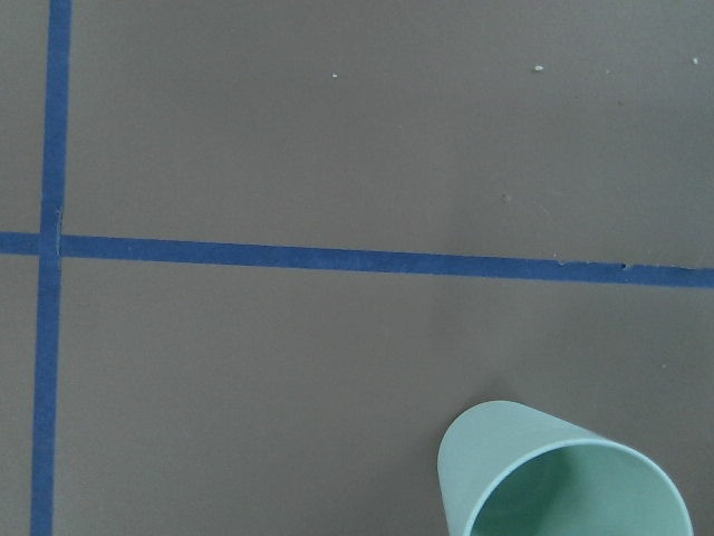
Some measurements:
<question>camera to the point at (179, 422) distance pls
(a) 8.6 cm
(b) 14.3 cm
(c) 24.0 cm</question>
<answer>(c) 24.0 cm</answer>
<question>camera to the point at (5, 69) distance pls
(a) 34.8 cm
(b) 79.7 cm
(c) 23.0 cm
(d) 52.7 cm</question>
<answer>(c) 23.0 cm</answer>
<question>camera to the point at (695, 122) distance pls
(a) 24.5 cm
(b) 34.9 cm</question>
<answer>(a) 24.5 cm</answer>
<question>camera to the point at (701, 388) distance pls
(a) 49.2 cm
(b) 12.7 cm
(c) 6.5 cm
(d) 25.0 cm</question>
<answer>(d) 25.0 cm</answer>
